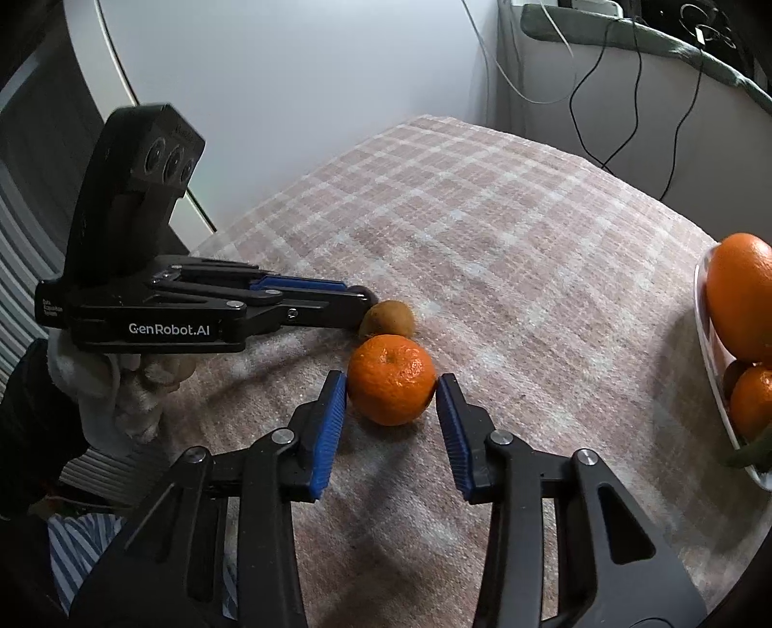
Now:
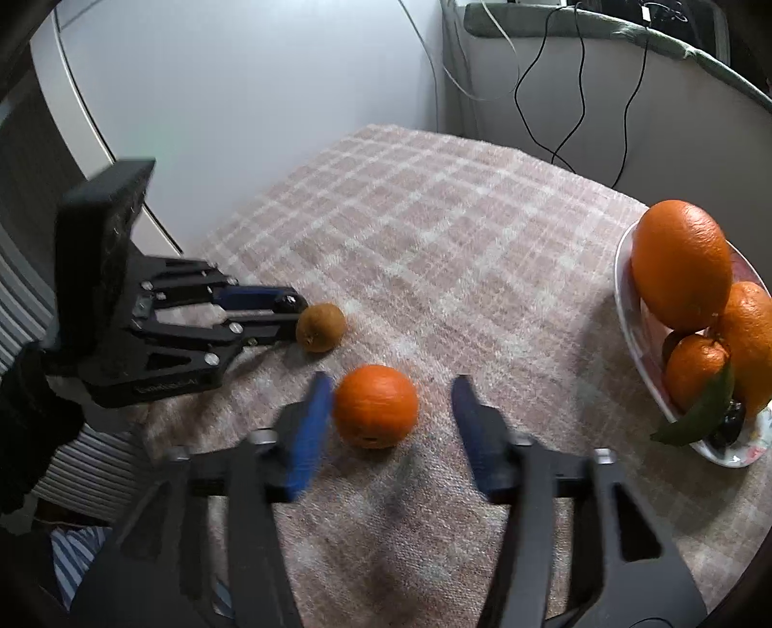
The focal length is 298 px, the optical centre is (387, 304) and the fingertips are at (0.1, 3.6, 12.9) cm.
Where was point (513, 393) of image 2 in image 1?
[600, 414]
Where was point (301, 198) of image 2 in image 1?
[357, 182]
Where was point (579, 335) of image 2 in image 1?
[656, 358]
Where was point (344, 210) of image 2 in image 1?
[410, 200]
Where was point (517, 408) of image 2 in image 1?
[603, 430]
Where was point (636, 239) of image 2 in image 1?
[713, 267]
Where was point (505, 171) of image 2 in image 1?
[575, 178]
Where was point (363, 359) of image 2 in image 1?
[446, 369]
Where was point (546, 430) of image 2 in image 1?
[627, 452]
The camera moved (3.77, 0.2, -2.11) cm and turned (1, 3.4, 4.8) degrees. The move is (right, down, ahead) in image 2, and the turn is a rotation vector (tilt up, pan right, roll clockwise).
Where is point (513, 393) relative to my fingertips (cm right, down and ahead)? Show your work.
In image 1: (600, 414)
Lens distortion: too large to triangulate
Depth by eye ≈ 13.8 cm
Right of the camera ≈ 6.4 cm
Down from the camera ≈ 4.5 cm
From the fingertips = (right, down, depth) - fingertips = (6.4, 4.5, 13.8) - (0.1, 3.6, 12.9) = (6.3, 0.9, 0.9) cm
Between the fingers? no
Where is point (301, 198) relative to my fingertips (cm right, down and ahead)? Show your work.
In image 1: (357, 182)
Lens distortion: too large to triangulate
Depth by eye ≈ 30.4 cm
Right of the camera ≈ -9.5 cm
Down from the camera ≈ -11.7 cm
From the fingertips = (right, down, depth) - fingertips = (-9.5, -11.7, 30.4) - (0.1, 3.6, 12.9) = (-9.6, -15.3, 17.5) cm
Between the fingers? no
